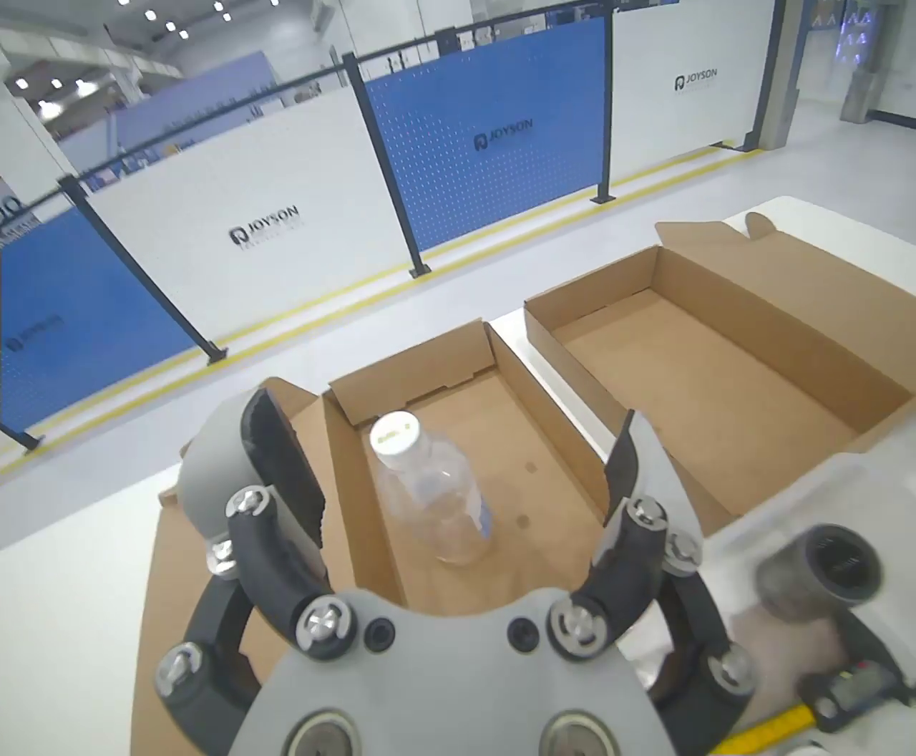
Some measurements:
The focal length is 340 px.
**Question:** Could you tell me whether the white cap at (396, 434) would fit into a gap 0.05 m wide? Yes or no?
**Answer:** yes

**Question:** At what distance from the camera does the bottle at (427, 484) appear? I need it in m. Just the number.
**Answer:** 0.21

